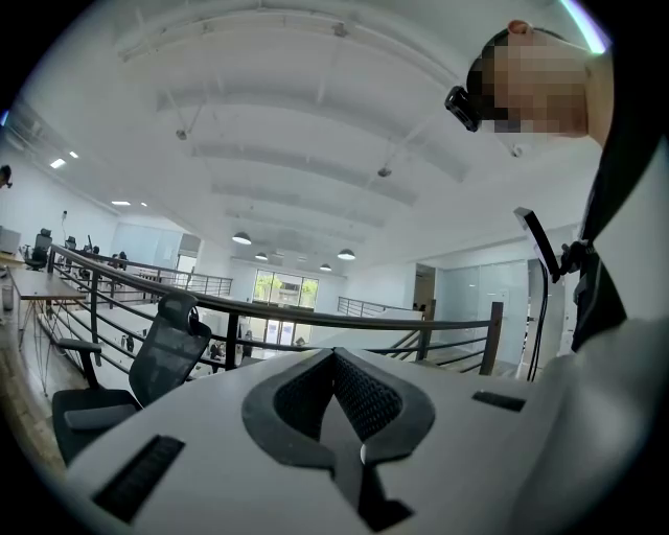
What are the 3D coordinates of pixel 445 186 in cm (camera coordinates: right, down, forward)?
(254.4, -192.2, 294.0)

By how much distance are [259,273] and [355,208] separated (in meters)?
5.194

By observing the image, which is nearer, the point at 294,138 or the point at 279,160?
the point at 294,138

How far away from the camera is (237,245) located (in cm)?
686.1

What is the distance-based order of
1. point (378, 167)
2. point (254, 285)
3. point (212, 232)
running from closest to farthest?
1. point (378, 167)
2. point (212, 232)
3. point (254, 285)

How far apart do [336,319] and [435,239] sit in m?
3.343

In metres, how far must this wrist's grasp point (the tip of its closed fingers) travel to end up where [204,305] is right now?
1.037

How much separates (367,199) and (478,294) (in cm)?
423.7

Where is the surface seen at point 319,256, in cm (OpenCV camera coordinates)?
(-79.1, -68.9, 799.2)

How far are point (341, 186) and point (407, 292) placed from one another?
3509 mm

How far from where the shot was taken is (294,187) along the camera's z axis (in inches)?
164.10

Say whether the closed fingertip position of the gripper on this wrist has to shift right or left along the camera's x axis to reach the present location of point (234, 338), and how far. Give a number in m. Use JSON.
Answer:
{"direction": "left", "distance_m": 0.612}

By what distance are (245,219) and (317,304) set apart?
16.505 feet

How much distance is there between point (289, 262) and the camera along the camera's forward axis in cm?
749.4

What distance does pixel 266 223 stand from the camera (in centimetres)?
573.2

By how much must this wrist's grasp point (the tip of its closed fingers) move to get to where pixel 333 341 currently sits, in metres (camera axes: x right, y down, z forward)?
(-0.023, 1.168, 2.459)

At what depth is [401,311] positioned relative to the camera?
3.107m

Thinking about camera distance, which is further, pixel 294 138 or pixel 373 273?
pixel 373 273

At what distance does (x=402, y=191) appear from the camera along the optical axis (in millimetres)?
3635

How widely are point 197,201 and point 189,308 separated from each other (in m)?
5.036

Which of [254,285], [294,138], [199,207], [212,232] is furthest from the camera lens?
[254,285]

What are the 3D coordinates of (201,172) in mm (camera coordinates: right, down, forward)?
(-3721, -2714, 3201)

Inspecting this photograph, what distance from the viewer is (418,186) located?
3281mm

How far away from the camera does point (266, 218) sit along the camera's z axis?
18.961 feet

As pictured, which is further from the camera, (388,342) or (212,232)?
(212,232)

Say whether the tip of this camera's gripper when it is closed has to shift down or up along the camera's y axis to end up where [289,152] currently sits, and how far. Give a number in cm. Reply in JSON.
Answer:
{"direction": "up", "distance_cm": 265.4}

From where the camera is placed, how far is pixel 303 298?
7.405 m
